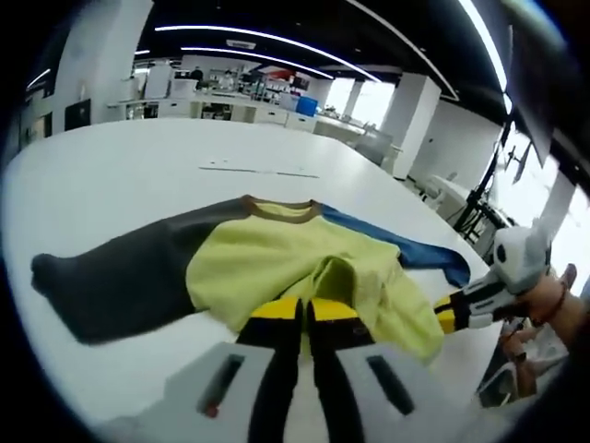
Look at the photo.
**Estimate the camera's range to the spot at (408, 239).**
about 37.3 cm

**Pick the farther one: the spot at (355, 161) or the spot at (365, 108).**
the spot at (365, 108)

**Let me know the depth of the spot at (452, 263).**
about 32.4 cm

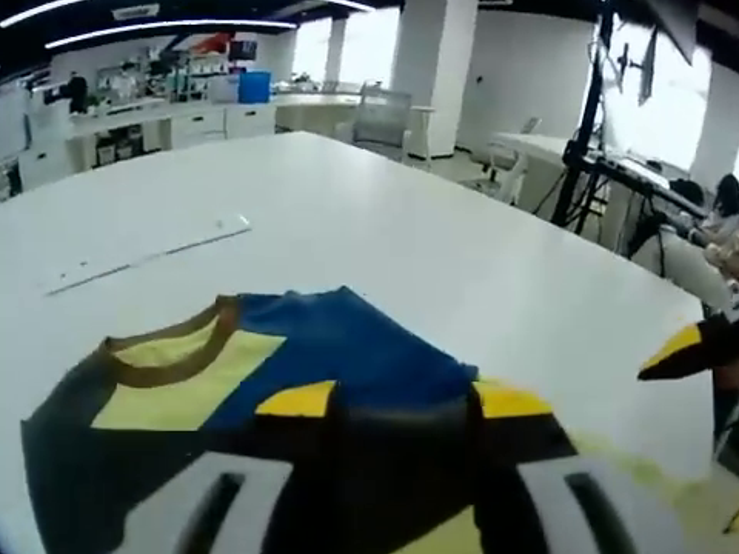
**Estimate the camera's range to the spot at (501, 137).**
about 186.2 cm

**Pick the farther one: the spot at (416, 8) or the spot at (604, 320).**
the spot at (416, 8)

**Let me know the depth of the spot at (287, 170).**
about 63.4 cm

